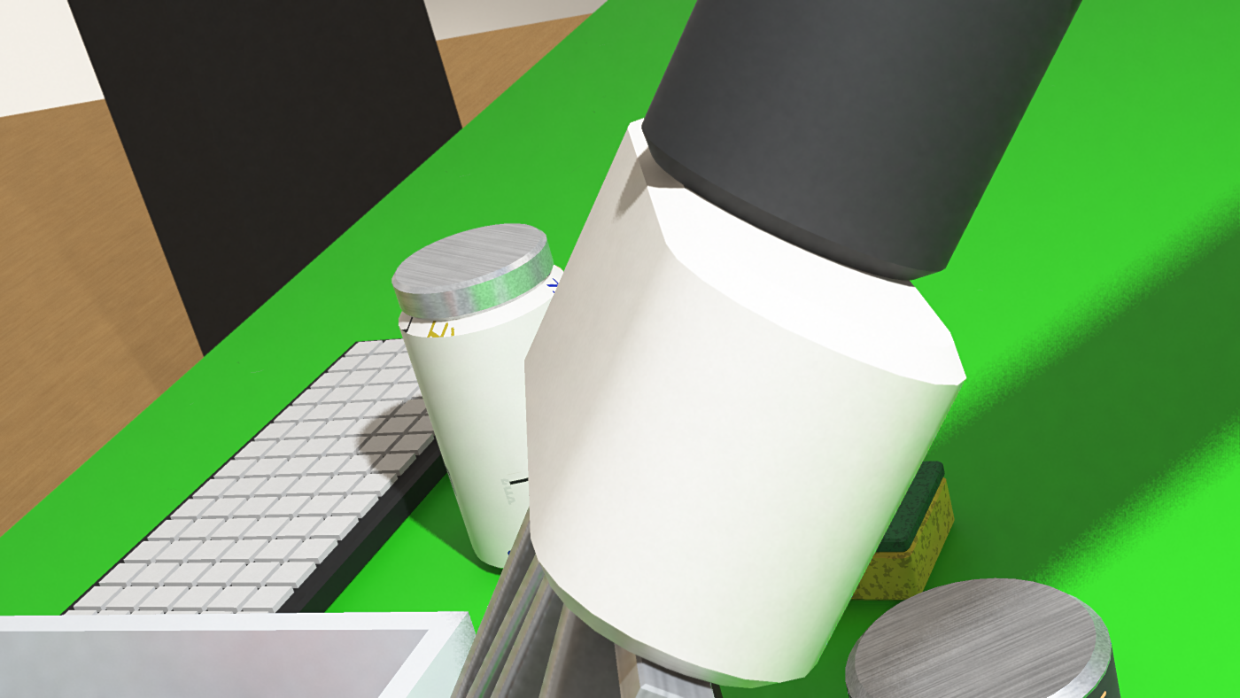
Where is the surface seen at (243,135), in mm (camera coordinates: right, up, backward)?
(-478, 270, -2250)

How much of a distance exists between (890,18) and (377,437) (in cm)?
67.9

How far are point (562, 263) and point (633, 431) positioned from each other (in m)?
0.879

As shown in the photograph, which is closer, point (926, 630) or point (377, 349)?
point (926, 630)

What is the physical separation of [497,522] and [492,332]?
3.45 inches

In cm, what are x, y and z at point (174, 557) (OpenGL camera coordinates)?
(-20.6, -9.6, -81.9)

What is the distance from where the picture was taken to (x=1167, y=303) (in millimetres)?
834

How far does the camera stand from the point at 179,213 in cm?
226.4

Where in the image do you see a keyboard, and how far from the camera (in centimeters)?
[290, 501], 84.2 centimeters

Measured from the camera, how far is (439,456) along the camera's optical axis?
0.858m

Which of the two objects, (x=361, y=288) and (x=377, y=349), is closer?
(x=377, y=349)

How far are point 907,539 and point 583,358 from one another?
422 mm

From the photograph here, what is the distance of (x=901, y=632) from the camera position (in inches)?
23.05

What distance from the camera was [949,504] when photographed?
27.51 inches

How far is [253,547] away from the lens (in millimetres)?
807

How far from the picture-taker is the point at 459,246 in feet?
2.430

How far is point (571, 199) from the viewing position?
47.48 inches

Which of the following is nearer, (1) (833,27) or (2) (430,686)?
(1) (833,27)
